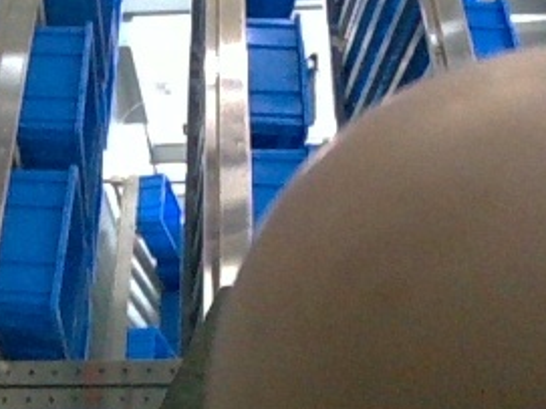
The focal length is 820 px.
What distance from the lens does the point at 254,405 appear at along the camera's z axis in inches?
2.90

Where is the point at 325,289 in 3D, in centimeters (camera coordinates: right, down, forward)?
(0.4, 0.7, 7.2)

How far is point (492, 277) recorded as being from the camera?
0.218 ft

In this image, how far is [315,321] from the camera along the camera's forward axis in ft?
0.235

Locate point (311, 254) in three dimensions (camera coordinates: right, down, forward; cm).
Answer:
(0.3, 0.4, 7.5)

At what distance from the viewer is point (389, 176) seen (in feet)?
0.244

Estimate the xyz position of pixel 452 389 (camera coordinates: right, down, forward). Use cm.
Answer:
(1.3, 1.4, 6.4)

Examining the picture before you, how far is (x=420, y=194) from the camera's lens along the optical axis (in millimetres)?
72

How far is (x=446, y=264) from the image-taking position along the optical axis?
68 mm

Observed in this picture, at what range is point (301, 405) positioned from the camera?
0.070 metres

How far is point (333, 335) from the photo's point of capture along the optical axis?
0.230 ft

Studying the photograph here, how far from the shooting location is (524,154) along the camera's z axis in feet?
0.232
